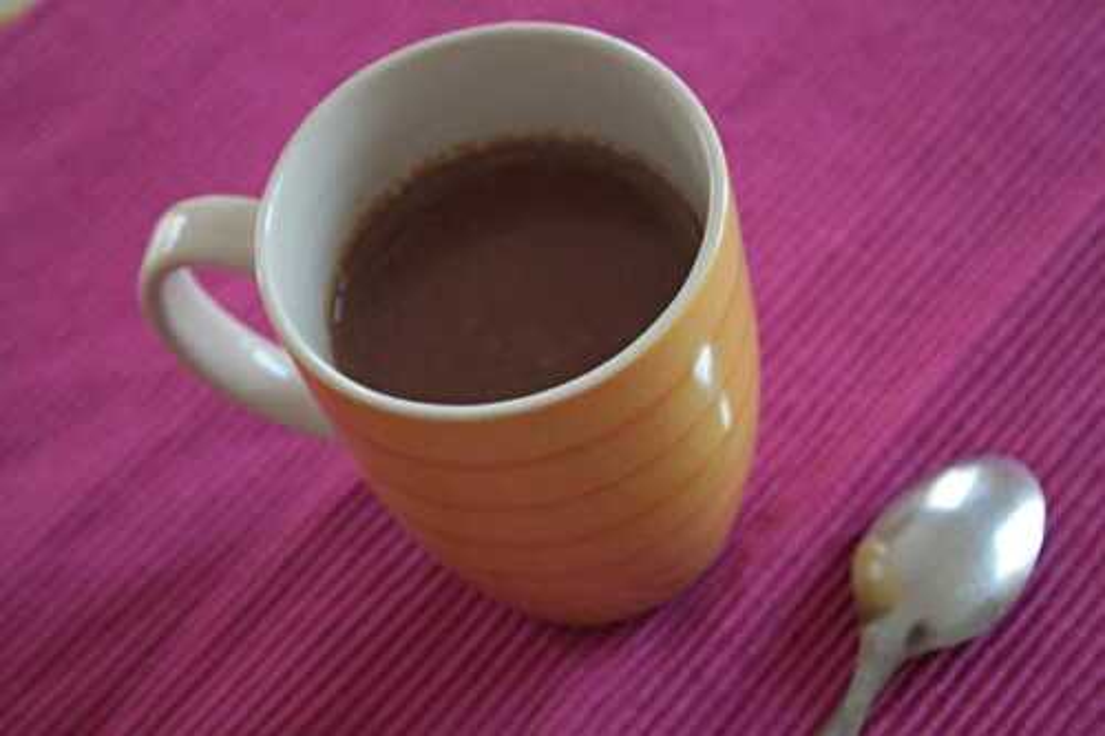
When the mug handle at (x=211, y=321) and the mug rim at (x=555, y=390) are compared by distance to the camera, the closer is the mug rim.
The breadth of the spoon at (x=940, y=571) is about 2.9 cm.
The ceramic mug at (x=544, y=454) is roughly 8.5 cm across.
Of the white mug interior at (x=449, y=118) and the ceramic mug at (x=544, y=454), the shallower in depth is the ceramic mug.
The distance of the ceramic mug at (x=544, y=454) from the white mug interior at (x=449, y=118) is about 8.3 cm.
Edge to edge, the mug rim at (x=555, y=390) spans 7.8 cm.
